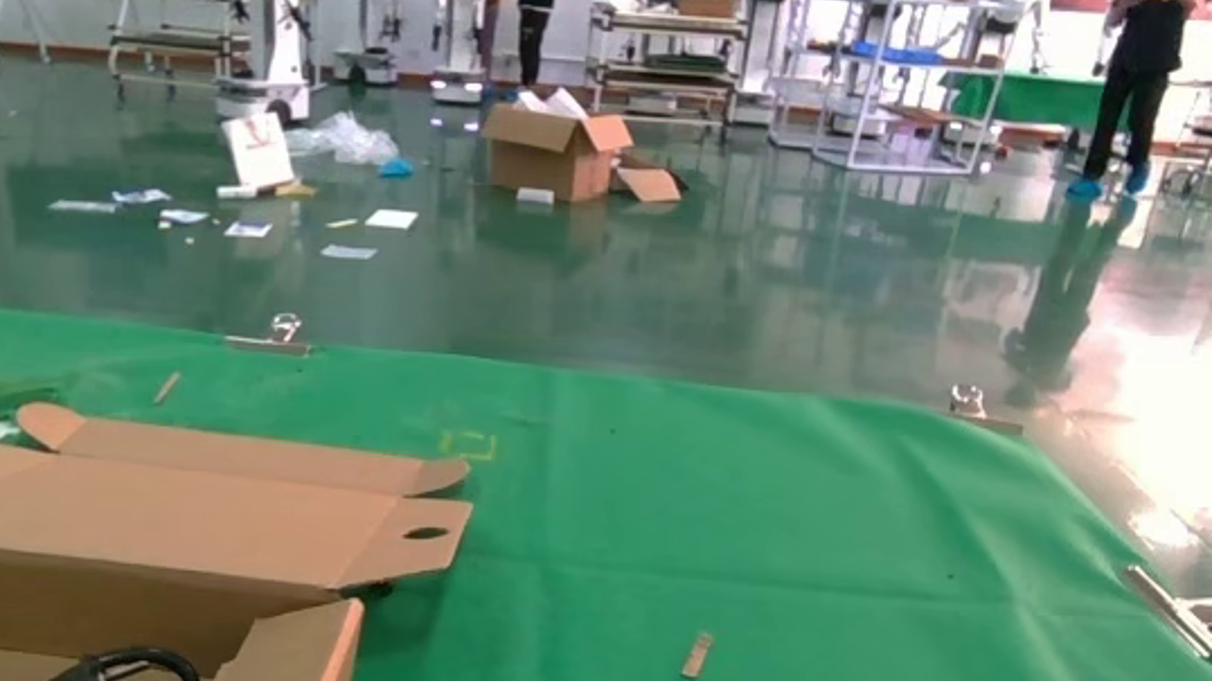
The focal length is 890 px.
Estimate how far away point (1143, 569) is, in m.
0.524
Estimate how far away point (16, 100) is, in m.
4.981
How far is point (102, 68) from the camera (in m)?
5.800
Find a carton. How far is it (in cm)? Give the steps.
Location: (559, 154)
Edges: (492, 149), (611, 161)
Size in the image = sqrt((611 - 492)^2 + (161 - 149)^2) = 120 px
Physical size: about 56.8 cm
Depth = focal length * physical size / size in the image = 890 * 56.8 / 120 = 421.3 cm
